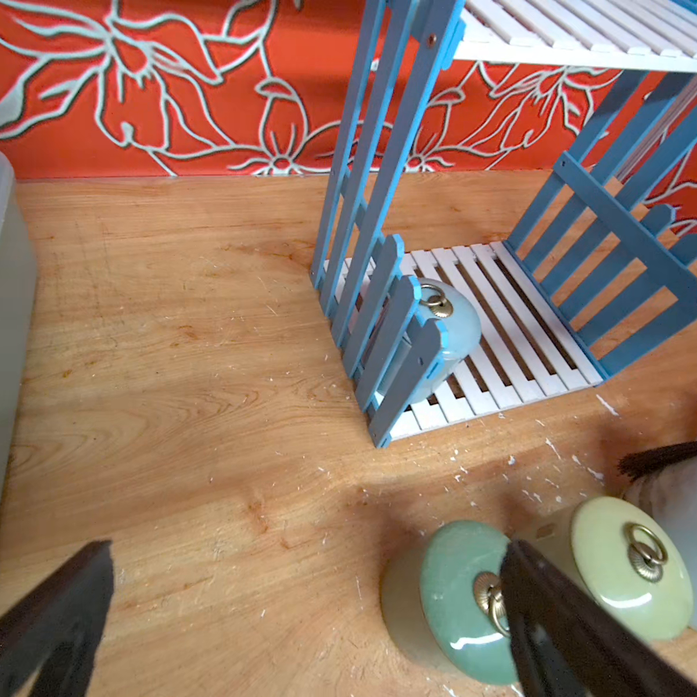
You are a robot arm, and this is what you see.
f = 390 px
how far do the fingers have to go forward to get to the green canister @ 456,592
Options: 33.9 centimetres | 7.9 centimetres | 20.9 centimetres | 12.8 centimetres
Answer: 7.9 centimetres
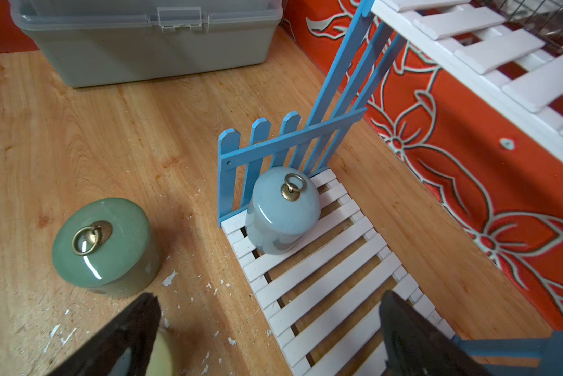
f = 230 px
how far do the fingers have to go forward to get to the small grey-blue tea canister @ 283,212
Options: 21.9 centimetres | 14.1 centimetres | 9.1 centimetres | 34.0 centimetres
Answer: 14.1 centimetres
